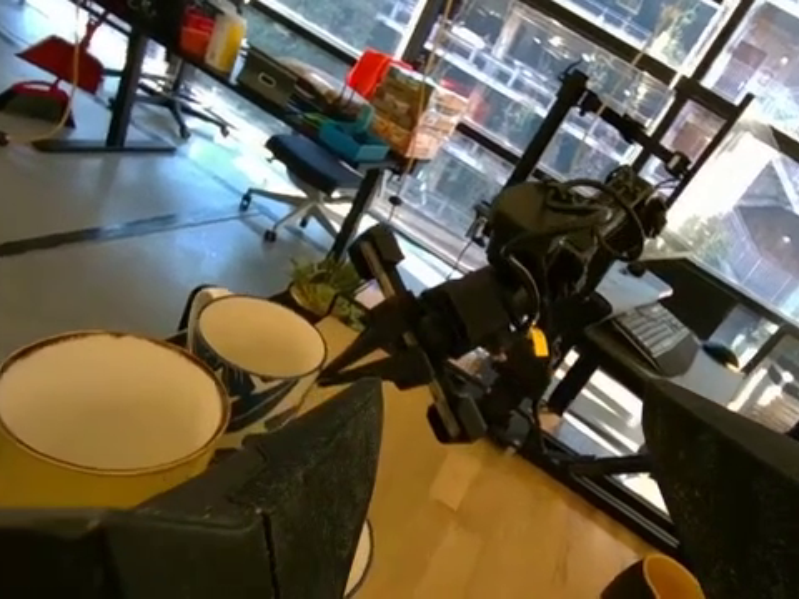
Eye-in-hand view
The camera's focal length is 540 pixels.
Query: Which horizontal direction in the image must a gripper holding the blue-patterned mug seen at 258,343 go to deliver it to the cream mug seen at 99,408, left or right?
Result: left
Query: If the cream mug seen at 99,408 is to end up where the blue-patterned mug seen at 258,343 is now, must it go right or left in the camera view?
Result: right
